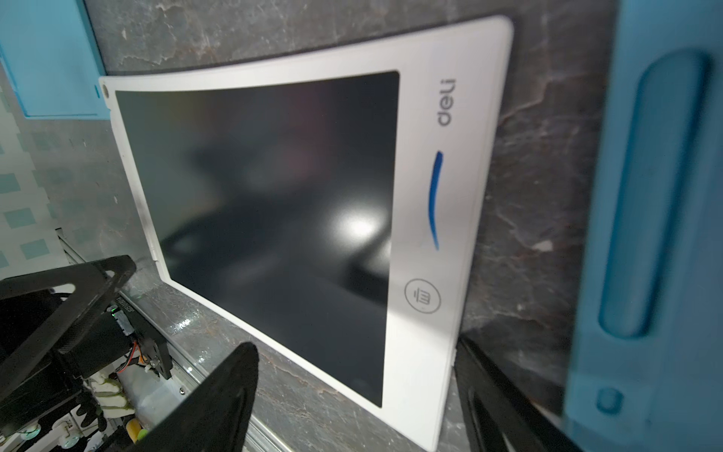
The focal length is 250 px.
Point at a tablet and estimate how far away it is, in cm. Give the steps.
Pixel: (307, 167)
Edge pixels: (306, 53), (360, 405)
Size in pixels = √((360 - 306)² + (405 - 53)²) = 356 px
Physical size ≈ 15.9 cm
Depth = focal length × physical size / size in pixels = 250 × 15.9 / 356 = 11.2 cm
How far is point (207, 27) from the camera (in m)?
0.115
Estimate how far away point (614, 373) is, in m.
0.071
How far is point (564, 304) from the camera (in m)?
0.074
